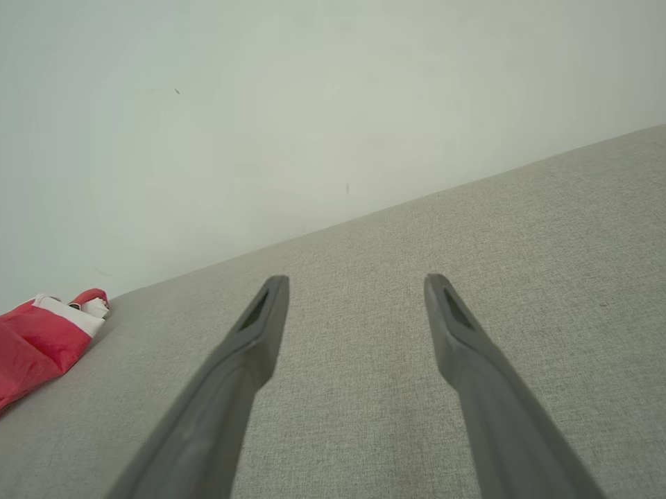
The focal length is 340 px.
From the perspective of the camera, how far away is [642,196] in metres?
0.26

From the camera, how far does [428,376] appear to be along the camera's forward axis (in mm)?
214

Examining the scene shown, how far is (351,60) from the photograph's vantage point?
0.48 metres

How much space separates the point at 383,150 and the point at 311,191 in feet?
0.47

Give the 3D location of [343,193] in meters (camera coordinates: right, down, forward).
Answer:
(0.018, -0.097, 0.589)

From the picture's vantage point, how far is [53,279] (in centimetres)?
79.2

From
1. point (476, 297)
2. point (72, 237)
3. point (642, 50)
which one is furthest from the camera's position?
point (72, 237)

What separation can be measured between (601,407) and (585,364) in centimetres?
2.5

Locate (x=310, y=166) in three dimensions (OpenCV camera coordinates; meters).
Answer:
(-0.037, -0.138, 0.571)

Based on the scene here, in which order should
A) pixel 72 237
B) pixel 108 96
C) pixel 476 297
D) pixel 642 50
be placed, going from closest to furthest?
pixel 476 297
pixel 642 50
pixel 108 96
pixel 72 237

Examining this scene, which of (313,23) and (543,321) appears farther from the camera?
(313,23)

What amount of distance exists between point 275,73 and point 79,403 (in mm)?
475

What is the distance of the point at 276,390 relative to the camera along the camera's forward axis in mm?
259

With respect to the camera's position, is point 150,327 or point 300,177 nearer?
point 150,327

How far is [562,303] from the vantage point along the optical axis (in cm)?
21.3

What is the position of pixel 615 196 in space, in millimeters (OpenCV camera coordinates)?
(249, -47, 273)

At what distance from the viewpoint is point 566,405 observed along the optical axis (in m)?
0.17

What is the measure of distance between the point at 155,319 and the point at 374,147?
1.290 feet

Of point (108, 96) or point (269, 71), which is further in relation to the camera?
point (108, 96)

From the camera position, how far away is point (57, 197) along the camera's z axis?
26.68 inches

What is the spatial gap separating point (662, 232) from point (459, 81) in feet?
1.13

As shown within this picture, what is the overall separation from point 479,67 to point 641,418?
46.5cm

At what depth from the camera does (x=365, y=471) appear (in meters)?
0.19
